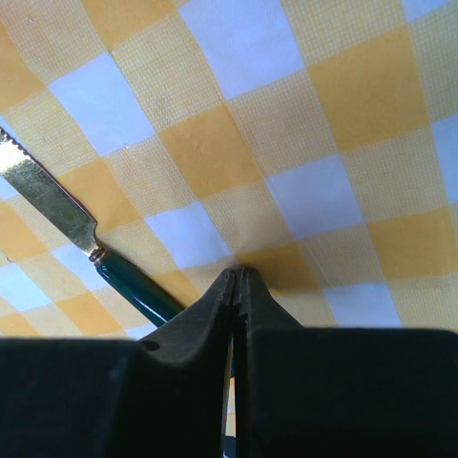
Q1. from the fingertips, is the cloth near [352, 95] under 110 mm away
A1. Yes

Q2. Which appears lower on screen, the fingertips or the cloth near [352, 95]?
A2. The fingertips

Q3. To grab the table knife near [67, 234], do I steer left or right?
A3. left

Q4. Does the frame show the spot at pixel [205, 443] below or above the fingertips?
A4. Below

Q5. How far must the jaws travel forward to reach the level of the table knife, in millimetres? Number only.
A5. 16

